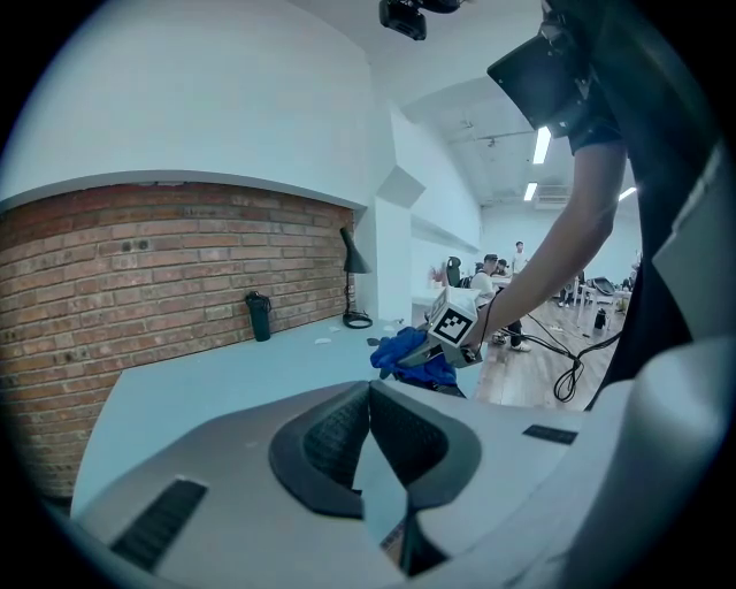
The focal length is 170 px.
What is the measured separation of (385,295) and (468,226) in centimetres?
287.9

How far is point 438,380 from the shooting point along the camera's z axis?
32.3 centimetres

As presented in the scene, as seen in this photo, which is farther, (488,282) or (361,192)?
(488,282)

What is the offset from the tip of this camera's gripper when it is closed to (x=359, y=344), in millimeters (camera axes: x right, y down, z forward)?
(-35, 155, 563)

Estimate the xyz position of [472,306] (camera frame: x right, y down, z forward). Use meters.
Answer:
(0.193, 0.026, 0.288)

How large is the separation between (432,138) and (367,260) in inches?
84.54

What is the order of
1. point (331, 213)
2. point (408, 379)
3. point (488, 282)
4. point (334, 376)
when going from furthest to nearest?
point (488, 282) → point (331, 213) → point (334, 376) → point (408, 379)

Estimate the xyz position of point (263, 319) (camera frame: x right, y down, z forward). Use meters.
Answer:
(-0.435, 0.116, 0.675)

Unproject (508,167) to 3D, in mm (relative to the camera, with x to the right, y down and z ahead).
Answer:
(2853, -2502, 2447)

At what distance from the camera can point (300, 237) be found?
838 mm

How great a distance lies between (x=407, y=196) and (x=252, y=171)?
932 mm

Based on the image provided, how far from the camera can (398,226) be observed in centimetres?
113.0

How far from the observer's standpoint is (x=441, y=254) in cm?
223.7

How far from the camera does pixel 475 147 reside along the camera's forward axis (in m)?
2.17

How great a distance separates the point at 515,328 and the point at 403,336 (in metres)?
2.35

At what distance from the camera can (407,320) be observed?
1.30 metres

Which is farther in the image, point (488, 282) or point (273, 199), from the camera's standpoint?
point (488, 282)

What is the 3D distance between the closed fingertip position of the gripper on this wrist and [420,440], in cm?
5.2

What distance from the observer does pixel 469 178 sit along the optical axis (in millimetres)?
3206

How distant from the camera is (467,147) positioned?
87.69 inches

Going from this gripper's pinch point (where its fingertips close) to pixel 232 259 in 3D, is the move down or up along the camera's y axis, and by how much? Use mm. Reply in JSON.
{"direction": "up", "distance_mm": 190}

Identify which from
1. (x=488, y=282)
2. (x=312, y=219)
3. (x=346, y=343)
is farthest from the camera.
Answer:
(x=488, y=282)

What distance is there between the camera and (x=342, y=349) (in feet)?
2.09

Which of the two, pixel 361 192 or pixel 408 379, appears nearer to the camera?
pixel 408 379

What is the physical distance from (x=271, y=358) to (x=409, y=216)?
4.028 ft

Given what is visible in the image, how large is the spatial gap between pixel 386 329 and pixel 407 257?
0.63 meters

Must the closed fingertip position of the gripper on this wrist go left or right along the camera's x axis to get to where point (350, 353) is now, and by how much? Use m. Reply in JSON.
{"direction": "left", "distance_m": 0.065}
